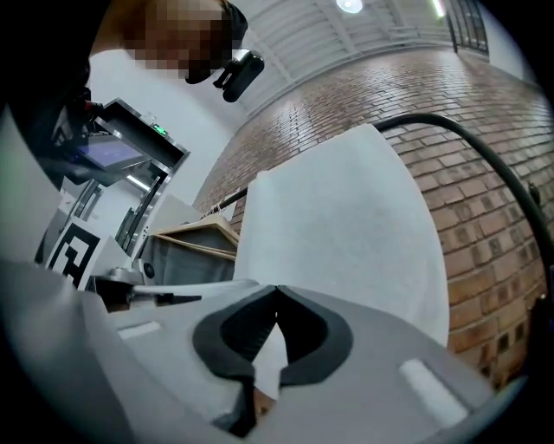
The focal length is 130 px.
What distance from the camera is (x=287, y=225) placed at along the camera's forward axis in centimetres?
22.8

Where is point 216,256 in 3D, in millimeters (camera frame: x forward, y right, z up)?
(449, -227, -132)

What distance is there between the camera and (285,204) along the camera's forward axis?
0.839ft

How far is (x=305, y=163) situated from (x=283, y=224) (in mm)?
149

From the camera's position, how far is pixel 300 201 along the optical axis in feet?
0.770

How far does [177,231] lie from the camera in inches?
16.73

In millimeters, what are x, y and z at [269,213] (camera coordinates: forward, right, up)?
(268, -18, 14)

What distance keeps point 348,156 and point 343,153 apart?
1.7 centimetres

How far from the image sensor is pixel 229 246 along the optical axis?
46.2cm

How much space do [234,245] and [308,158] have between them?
1.249 feet

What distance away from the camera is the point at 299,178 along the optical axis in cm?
26.4

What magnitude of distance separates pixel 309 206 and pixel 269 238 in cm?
9.2

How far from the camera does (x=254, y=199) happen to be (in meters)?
0.328

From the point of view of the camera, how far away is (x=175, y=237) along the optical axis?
0.429 m

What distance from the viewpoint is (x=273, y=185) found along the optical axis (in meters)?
0.306

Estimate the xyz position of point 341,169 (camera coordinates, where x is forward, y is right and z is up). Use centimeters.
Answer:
(21.1, 11.2, 9.1)
